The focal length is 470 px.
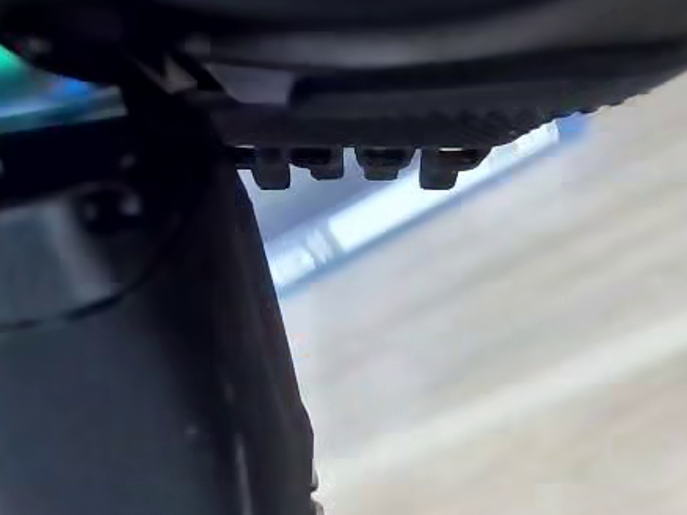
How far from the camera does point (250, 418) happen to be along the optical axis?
5.5cm

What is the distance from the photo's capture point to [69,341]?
1.59 inches

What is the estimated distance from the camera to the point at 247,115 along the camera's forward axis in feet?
0.19

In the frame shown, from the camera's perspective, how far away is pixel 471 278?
0.683 feet

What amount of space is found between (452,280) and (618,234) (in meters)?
0.07

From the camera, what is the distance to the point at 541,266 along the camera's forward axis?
0.20m

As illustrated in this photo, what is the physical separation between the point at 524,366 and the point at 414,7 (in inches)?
5.98

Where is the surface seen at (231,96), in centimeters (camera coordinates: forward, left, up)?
(5.4, 1.3, 1.8)

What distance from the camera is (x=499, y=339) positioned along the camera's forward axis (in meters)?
0.18

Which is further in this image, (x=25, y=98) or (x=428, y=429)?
(x=428, y=429)

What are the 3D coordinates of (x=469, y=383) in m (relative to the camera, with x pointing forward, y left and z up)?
(0.175, -0.046, -0.046)

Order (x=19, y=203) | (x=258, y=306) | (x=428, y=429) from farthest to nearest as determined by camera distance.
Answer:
(x=428, y=429)
(x=258, y=306)
(x=19, y=203)

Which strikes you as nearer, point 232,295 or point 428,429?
point 232,295

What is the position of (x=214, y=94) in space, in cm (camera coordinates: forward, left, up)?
(5.4, 1.5, 1.8)

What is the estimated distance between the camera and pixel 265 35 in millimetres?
46

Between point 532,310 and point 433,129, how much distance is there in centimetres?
14.1

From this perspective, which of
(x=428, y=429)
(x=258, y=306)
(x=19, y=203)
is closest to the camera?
(x=19, y=203)

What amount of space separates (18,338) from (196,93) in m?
0.03

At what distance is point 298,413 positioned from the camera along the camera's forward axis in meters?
0.08

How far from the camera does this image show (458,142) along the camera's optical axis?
2.72 inches

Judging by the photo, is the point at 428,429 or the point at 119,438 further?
the point at 428,429

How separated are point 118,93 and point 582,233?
19.6 centimetres
